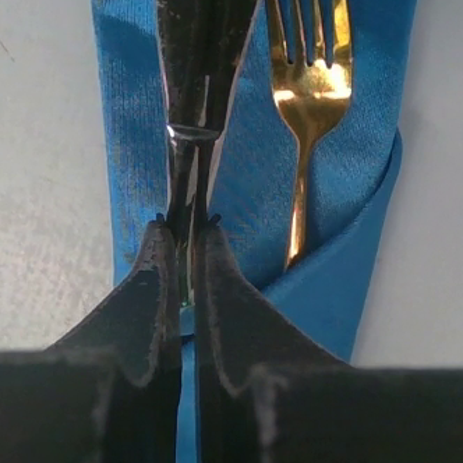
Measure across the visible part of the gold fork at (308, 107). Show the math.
True size ~ 2.0 cm
Endpoints: (278, 110), (348, 105)
Size in the image = sqrt((348 - 278)**2 + (110 - 105)**2) = 70 px
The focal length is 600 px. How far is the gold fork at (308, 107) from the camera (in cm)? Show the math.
Depth = focal length * true size / size in the image = 600 * 2.0 / 70 = 17.1 cm
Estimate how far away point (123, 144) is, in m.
0.188
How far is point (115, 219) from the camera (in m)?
0.205
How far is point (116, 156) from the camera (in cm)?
19.1
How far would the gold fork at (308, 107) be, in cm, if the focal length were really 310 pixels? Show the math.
Depth = focal length * true size / size in the image = 310 * 2.0 / 70 = 8.9 cm
